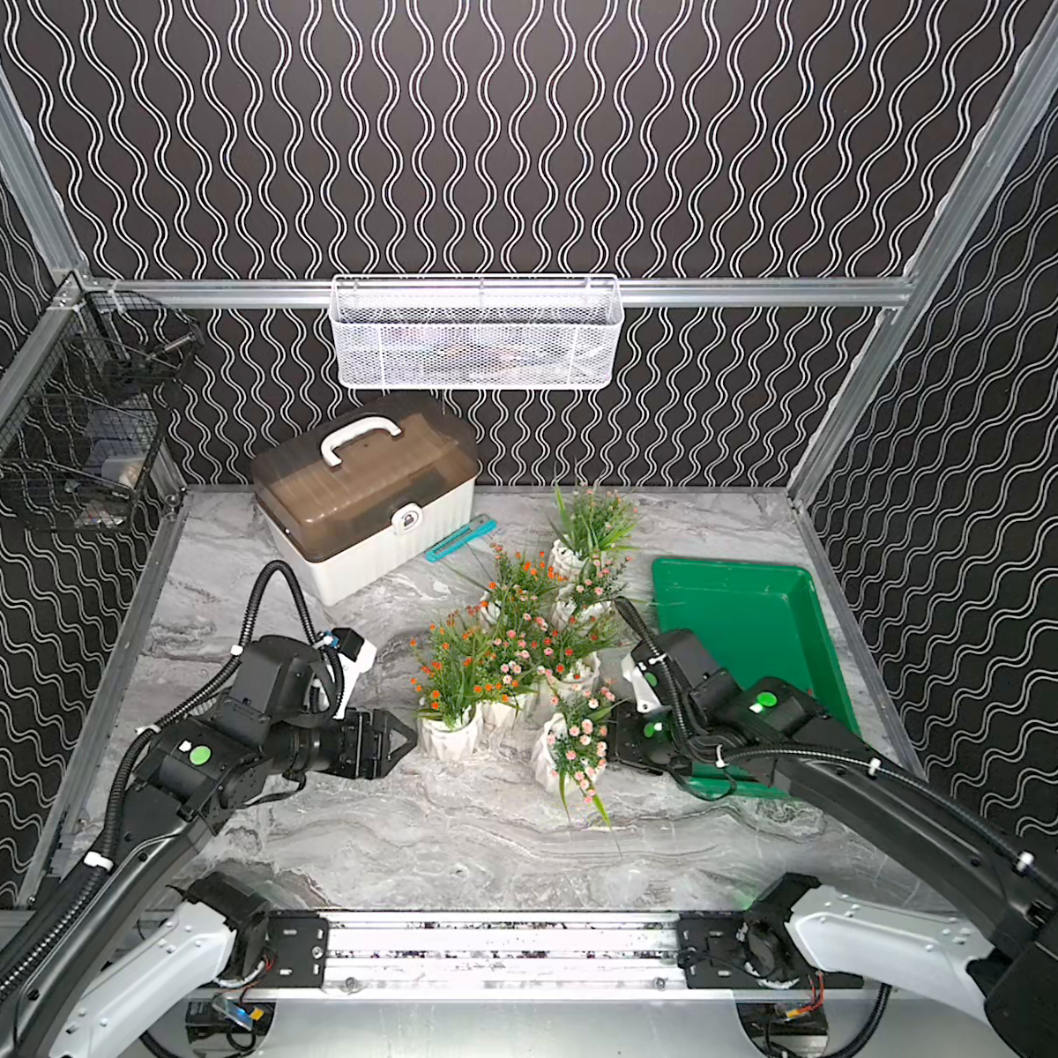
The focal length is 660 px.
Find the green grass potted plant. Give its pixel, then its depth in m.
(595, 519), 1.020 m
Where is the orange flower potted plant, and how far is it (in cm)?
(452, 684), 80.5 cm
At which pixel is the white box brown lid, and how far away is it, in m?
(343, 501), 0.922 m
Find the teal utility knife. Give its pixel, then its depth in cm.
(480, 527), 115.6 cm
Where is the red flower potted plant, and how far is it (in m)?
(524, 581), 0.915 m
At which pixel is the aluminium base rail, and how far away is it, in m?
(280, 952), 0.757 m
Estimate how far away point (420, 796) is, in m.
0.876
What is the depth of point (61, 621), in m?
0.919
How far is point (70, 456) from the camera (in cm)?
95.0
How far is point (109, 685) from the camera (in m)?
1.029
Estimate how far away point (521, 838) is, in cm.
84.4
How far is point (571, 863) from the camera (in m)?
0.822
